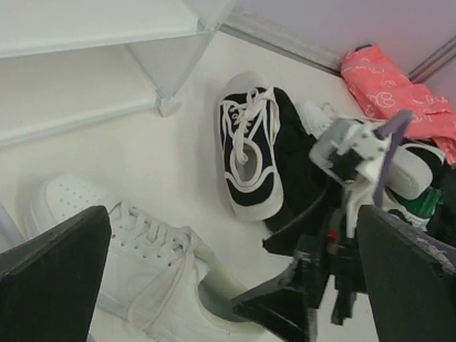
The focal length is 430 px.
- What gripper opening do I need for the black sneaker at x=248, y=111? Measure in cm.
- ~7.5 cm
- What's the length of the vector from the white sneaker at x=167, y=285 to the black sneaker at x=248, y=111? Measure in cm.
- ~30.2 cm
